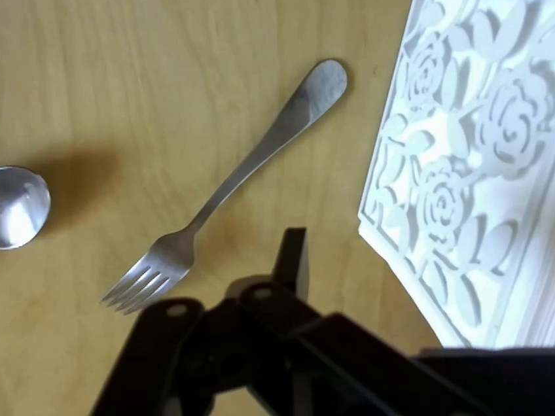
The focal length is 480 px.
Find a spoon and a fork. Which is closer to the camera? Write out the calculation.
Spoon: at (1, 204), depth ≈ 25.1 cm
Fork: at (161, 267), depth ≈ 28.6 cm
Depths: 25.1 < 28.6
Answer: spoon
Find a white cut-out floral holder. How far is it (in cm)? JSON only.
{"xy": [533, 104], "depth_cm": 17.4}
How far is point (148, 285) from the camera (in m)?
0.292
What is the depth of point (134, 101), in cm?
26.5
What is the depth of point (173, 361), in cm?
9.1
